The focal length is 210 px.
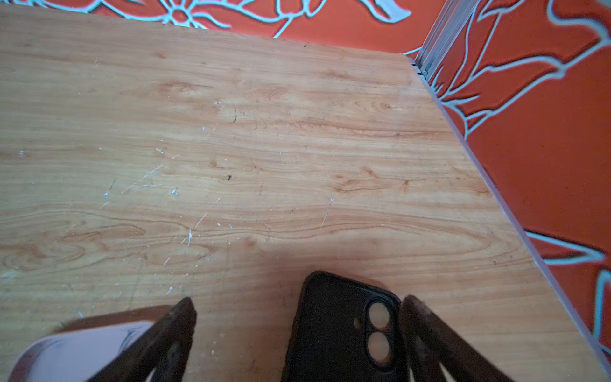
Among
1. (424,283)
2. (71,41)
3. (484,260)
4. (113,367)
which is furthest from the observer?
(71,41)

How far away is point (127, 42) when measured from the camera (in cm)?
30.1

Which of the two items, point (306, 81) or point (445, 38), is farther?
point (445, 38)

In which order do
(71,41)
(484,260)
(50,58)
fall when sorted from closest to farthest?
(484,260), (50,58), (71,41)

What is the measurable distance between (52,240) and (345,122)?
11.35 inches

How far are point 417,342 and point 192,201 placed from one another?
177 mm

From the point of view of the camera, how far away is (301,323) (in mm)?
146

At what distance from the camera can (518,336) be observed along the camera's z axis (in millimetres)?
163

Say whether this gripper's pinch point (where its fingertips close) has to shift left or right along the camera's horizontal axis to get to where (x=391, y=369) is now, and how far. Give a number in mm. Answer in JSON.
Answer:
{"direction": "right", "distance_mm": 60}

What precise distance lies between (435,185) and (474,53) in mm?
262

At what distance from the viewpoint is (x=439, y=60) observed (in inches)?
16.47

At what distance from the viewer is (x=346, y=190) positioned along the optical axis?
0.214m

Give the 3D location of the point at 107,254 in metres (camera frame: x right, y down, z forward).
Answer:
(-0.138, 0.046, 0.153)

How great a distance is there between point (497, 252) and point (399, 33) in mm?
392

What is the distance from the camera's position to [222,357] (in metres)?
0.131

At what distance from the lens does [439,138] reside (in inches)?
11.02

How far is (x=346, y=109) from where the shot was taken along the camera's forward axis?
288 millimetres

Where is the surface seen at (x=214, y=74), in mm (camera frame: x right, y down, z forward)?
(-114, -141, 289)

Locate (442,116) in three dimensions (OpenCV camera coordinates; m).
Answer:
(0.206, -0.093, 0.306)

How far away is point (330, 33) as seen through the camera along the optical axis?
0.401m

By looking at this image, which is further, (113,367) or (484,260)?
(484,260)

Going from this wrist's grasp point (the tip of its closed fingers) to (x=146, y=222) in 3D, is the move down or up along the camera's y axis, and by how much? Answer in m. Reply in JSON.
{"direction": "up", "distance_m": 0.024}

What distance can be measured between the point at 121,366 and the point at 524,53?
0.453m

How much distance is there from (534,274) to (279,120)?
0.289 m

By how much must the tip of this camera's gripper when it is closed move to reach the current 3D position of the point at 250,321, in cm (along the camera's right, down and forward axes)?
(-3.3, 3.4, 4.8)

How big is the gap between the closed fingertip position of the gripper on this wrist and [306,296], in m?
0.066

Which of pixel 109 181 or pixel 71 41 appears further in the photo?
pixel 71 41
